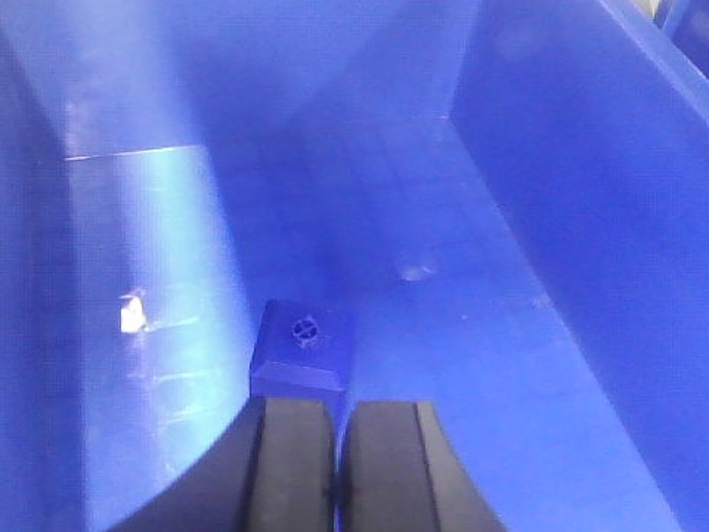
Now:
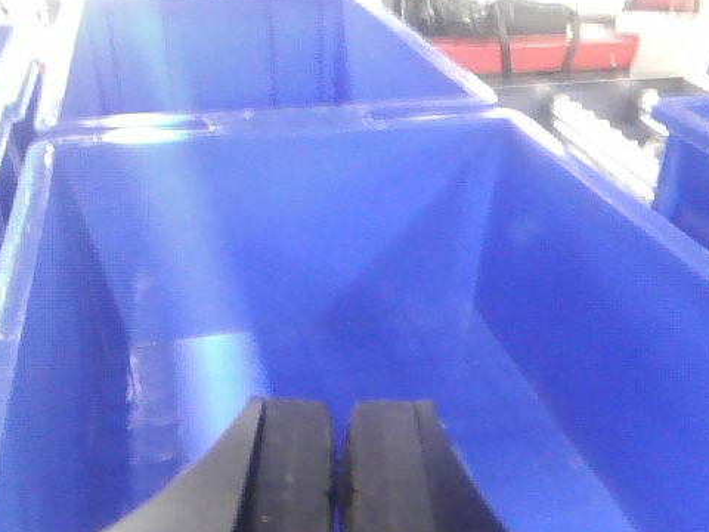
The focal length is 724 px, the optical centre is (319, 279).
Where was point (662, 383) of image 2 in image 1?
[645, 238]
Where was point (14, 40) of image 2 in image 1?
out of view
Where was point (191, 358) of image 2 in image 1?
[136, 176]
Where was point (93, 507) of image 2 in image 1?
[40, 350]
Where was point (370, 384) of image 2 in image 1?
[333, 211]
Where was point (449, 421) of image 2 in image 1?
[415, 254]
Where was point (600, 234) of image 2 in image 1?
[602, 60]
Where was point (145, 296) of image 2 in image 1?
[80, 107]
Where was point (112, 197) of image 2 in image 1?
out of view
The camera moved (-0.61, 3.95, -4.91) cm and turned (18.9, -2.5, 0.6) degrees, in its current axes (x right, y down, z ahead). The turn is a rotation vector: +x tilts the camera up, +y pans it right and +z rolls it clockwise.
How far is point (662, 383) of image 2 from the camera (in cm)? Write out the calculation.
In image 1: (645, 238)
Lens distortion: small
With the camera's turn undone = (645, 238) rotated by (-18.9, 2.5, -0.6) degrees = (698, 480)
Parallax in y = 480 − 383 = 97 px
Pixels from centre = 480 − 279 = 201 px
Depth = (focal length × move down − pixels from centre × move ahead) / parallax = (724 × 3.95 − 201 × (-4.91)) / 97 = (2859.8 − (-986.91)) / 97 = 3846.71 / 97 = 39.7 cm
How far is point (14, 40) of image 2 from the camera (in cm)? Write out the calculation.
In image 1: out of view, so can't triangulate
Depth ≈ 65.0 cm
